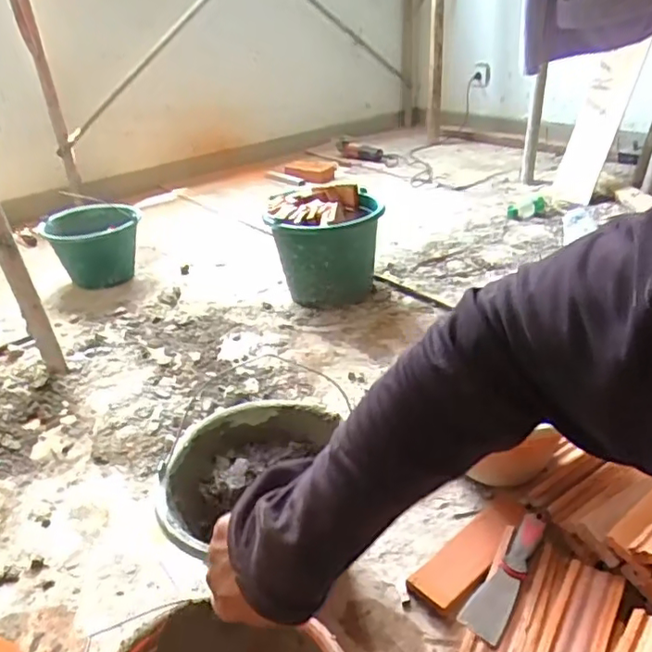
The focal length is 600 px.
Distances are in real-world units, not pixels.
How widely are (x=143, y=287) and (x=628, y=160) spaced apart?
1.99 m

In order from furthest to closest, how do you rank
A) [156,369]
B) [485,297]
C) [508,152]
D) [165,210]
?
[508,152] > [165,210] > [156,369] > [485,297]

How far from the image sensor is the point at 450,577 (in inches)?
30.33

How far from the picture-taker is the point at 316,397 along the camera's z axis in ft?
3.85

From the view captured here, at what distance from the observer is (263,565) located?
0.42 meters

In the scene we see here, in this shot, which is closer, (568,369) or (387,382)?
(568,369)

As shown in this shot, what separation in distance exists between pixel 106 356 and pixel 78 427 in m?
0.26

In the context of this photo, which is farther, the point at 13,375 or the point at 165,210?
the point at 165,210

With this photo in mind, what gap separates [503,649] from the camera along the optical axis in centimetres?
68.0

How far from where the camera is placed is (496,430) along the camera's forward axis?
1.329ft

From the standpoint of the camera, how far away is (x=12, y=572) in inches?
33.50

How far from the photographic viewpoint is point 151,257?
73.38 inches

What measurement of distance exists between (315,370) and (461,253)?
2.160 ft

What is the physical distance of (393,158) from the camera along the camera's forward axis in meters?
2.48

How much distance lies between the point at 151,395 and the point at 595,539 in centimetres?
84.2

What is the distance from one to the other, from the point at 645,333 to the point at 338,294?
3.900 ft

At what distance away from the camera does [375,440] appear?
0.41 metres

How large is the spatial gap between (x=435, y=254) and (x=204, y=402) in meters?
0.85

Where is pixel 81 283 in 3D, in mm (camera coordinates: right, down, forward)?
(-699, -121, 1716)

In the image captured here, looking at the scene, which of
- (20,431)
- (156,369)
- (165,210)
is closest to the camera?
(20,431)

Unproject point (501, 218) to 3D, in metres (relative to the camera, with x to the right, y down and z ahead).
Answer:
(0.571, -0.351, 1.947)

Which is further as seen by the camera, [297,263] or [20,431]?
[297,263]

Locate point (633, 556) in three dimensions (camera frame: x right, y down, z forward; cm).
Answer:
(35.9, 26.8, 69.7)
